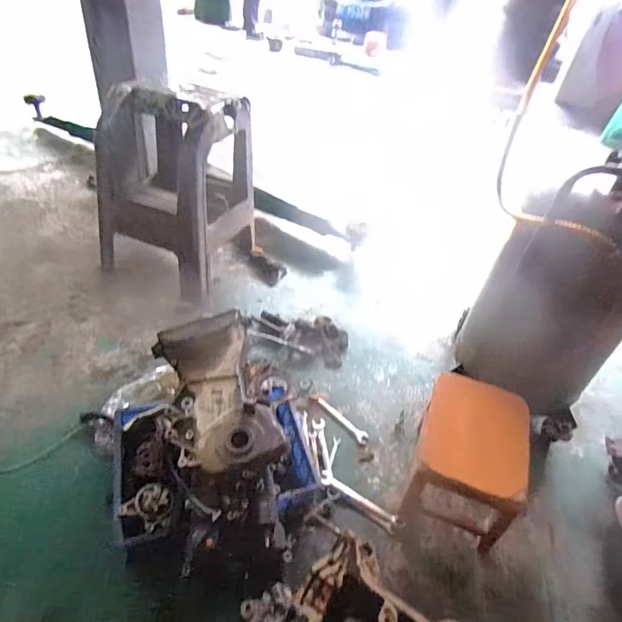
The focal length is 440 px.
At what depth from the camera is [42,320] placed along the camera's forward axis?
54.28 inches

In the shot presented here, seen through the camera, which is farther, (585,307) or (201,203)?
(201,203)

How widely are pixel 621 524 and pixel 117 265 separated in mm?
1608

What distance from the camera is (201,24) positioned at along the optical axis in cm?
162.0

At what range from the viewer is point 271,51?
1.56 meters

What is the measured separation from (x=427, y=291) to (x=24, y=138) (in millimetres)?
2149

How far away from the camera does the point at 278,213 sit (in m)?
1.87

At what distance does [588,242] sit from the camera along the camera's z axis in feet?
3.62

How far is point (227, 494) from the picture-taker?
2.787 ft

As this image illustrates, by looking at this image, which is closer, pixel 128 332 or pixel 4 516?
pixel 4 516

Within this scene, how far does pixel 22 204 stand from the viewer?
1805 millimetres

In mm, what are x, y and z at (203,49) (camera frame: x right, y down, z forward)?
(-399, -977, 1634)

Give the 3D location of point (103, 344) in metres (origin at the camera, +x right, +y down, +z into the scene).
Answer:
(-0.672, 0.109, 1.417)

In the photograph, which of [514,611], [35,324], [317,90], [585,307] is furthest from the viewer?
[317,90]

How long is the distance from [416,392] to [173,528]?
2.483 feet

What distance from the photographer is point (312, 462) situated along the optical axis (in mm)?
1126

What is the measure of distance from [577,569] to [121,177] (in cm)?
168.6

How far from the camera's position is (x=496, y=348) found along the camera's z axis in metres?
1.29

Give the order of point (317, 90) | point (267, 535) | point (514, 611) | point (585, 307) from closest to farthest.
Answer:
point (267, 535), point (514, 611), point (585, 307), point (317, 90)

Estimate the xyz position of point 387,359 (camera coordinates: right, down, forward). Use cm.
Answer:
(24.5, 15.5, 140.4)

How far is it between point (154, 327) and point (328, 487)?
30.96 inches

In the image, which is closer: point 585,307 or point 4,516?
point 4,516

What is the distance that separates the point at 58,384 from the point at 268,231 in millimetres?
977
